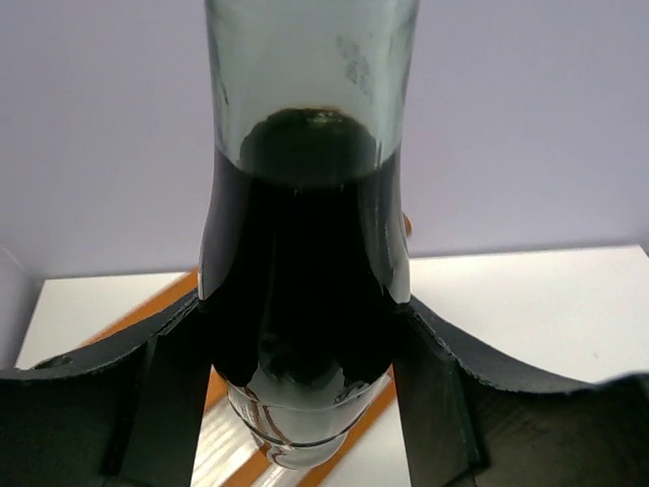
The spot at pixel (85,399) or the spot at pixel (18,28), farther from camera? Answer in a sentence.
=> The spot at pixel (18,28) is the farther one.
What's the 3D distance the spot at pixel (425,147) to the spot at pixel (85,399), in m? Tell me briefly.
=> Around 0.520 m.
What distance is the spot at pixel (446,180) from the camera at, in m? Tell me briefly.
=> 0.580 m, roughly.
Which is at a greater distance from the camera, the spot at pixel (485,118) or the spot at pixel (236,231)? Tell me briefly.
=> The spot at pixel (485,118), by depth.
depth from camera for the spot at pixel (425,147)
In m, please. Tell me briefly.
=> Around 0.527 m.
